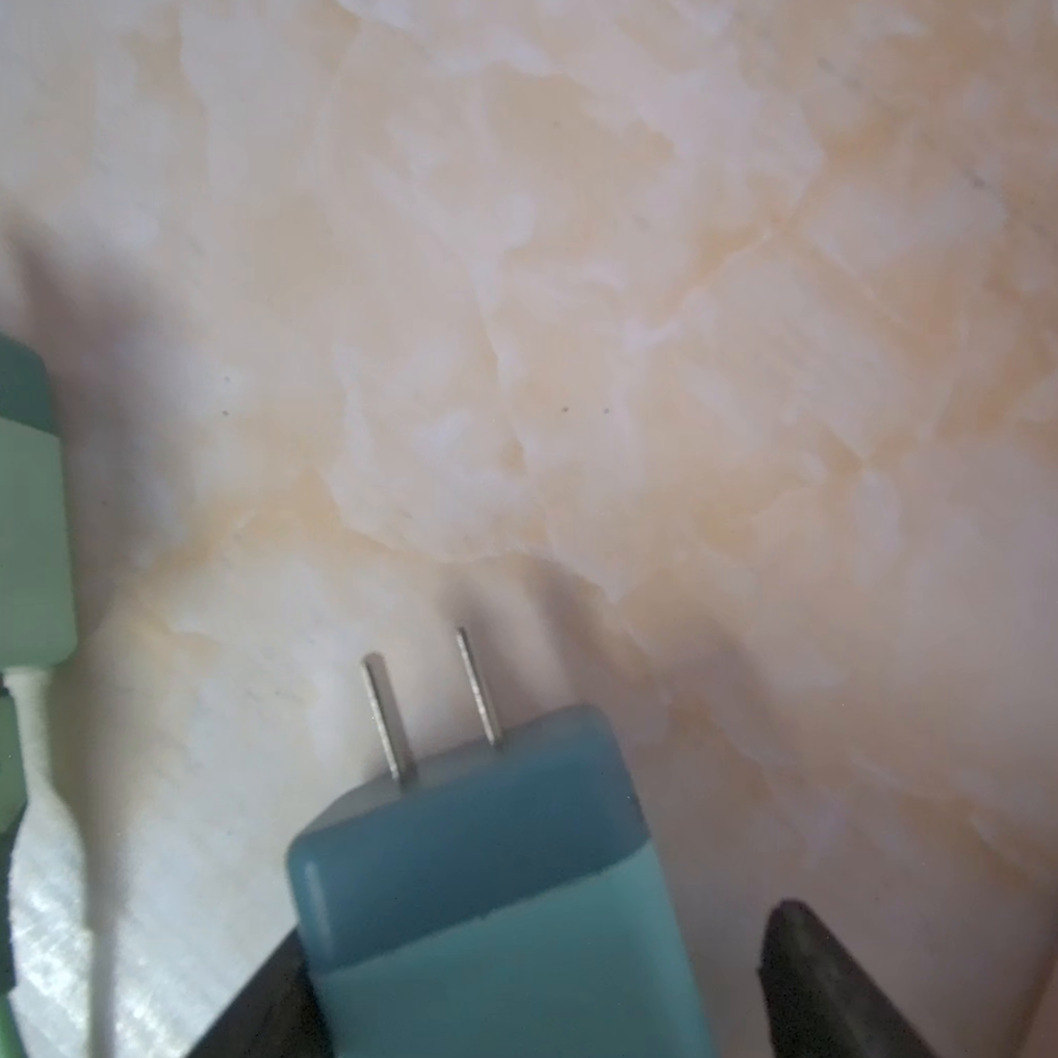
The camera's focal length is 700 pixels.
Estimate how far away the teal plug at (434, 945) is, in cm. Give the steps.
Actual size ≈ 4.1 cm
Endpoints: (312, 983), (661, 875)
Apparent size = √((661 − 312)² + (983 − 875)²) = 365 px
Distance = focal length × actual size / apparent size = 700 × 4.1 / 365 = 7.9 cm
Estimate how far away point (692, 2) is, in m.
0.117
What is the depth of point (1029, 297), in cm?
11.0
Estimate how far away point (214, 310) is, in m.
0.113
